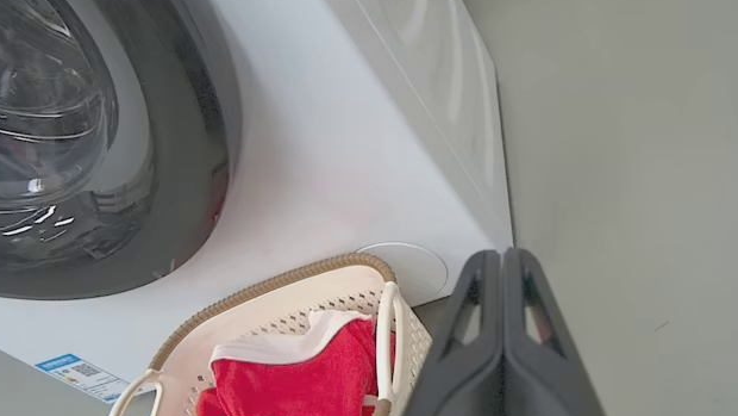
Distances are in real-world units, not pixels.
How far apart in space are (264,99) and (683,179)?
403 millimetres

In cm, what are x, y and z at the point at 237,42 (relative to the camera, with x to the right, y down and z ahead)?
(-9.2, -11.8, 43.1)

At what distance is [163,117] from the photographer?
1.468 feet

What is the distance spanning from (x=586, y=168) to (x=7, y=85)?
1.808 feet

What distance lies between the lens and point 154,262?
55.4cm

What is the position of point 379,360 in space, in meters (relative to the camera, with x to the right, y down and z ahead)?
(0.008, 0.113, 0.448)

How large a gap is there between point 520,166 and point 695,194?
0.221 meters

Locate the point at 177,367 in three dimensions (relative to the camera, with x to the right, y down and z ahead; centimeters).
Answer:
(-19.0, 16.1, 64.6)

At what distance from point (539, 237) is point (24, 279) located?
49.6 cm

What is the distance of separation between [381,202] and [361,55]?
0.484 ft

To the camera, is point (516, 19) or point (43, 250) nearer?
point (43, 250)

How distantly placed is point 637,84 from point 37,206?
2.107 feet

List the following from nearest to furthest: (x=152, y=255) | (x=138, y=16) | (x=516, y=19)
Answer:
(x=138, y=16), (x=152, y=255), (x=516, y=19)

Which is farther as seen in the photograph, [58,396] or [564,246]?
[58,396]

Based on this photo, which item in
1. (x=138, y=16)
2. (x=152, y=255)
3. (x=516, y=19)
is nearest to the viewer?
(x=138, y=16)

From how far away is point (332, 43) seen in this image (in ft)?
1.387

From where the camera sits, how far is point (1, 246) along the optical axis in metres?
0.590

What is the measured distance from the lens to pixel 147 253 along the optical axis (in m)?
0.542

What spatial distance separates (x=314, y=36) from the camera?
42.0 centimetres

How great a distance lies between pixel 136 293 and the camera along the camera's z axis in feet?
2.185

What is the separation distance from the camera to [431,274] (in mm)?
589

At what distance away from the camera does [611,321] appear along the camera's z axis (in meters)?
0.494

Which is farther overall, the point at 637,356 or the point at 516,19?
the point at 516,19
